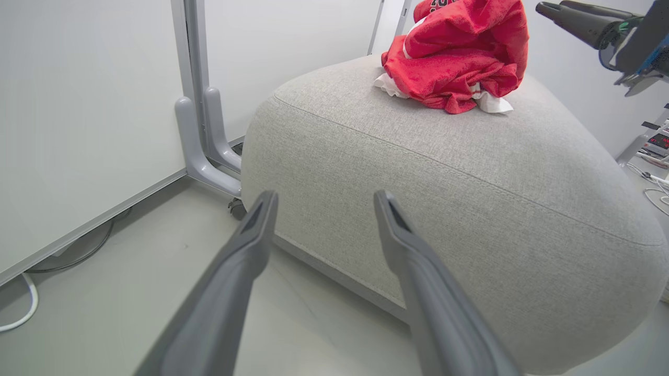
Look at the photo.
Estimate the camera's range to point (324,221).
Its depth is about 363 mm.

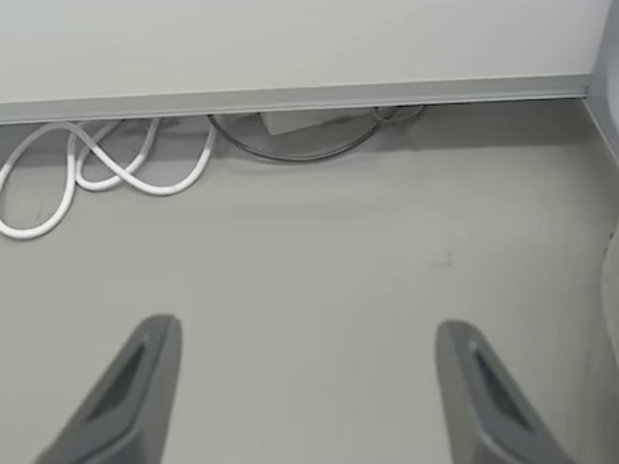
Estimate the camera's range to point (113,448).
Its depth is about 77 mm.

